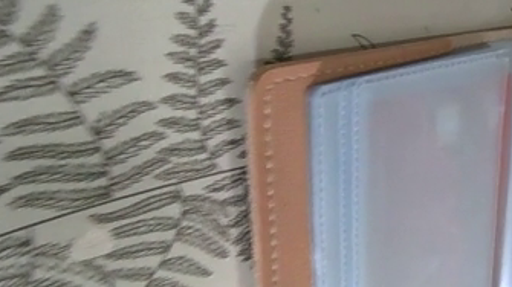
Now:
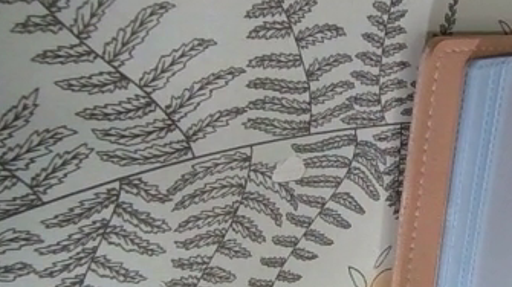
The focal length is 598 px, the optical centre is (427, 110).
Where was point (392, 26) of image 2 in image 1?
[205, 61]
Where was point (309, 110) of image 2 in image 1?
[105, 173]
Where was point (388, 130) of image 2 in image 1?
[225, 178]
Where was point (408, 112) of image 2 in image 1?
[246, 154]
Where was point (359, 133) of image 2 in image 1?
[184, 188]
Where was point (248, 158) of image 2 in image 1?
[27, 241]
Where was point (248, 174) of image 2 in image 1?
[31, 261]
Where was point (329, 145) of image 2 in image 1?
[143, 208]
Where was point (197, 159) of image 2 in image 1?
out of view
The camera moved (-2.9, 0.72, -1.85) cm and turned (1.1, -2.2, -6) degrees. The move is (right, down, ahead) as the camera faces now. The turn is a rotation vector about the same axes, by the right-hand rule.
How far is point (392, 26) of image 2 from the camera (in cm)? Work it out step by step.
In image 1: (205, 61)
Lens distortion: small
With the camera's turn undone = (205, 61) rotated by (-1.1, 2.2, 6) degrees = (237, 52)
Disparity in x = 237 - 392 = -155 px
Pixels from centre = 237 - 427 = -190 px
Depth = (focal length · move right - pixels from centre · move ahead) / disparity = (598 · (-2.9) - (-190) · (-1.85)) / (-155) = (-1734.2 - 351.5) / (-155) = -2085.7 / (-155) = 13.5 cm
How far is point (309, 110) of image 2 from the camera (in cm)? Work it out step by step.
In image 1: (105, 173)
Lens distortion: small
With the camera's turn undone = (105, 173) rotated by (-1.1, 2.2, 6) degrees = (128, 151)
Disparity in x = 128 - 309 = -181 px
Pixels from centre = 128 - 427 = -299 px
Depth = (focal length · move right - pixels from centre · move ahead) / disparity = (598 · (-2.9) - (-299) · (-1.85)) / (-181) = (-1734.2 - 553.15) / (-181) = -2287.35 / (-181) = 12.6 cm
